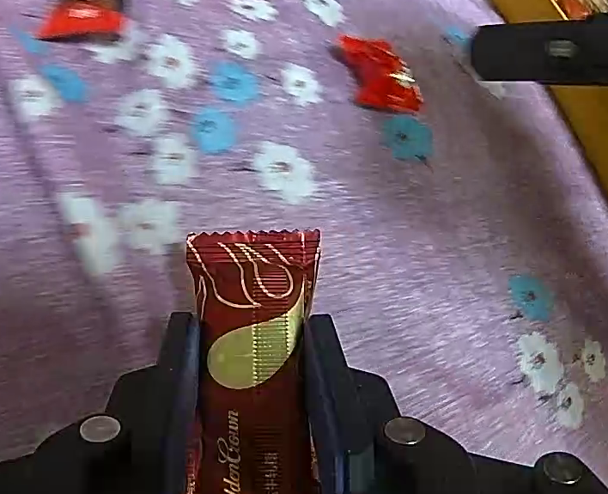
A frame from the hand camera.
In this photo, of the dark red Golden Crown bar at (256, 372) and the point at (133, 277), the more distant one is the point at (133, 277).
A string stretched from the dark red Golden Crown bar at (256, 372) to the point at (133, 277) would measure 6.0cm.
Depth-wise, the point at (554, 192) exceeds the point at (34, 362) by 11.5cm.
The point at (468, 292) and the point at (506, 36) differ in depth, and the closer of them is the point at (506, 36).
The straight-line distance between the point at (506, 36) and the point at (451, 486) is 13.9cm.
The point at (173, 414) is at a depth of 8.5cm.
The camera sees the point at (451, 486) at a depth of 7.0cm.
